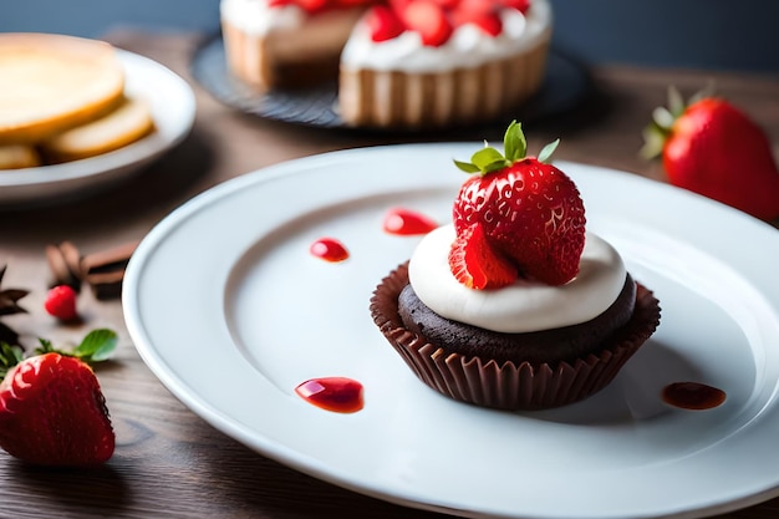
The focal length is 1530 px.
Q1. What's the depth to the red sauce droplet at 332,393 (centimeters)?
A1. about 37.9 cm

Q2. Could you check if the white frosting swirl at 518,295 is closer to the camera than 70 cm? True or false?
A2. true

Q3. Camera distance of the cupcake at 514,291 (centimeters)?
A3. about 36.9 cm

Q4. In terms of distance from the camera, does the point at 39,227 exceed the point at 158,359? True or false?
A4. true

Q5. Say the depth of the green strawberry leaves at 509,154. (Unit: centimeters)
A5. about 37.4 cm

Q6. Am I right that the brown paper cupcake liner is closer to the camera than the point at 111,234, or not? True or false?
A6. true

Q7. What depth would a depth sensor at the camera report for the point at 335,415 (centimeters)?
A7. about 36.7 cm

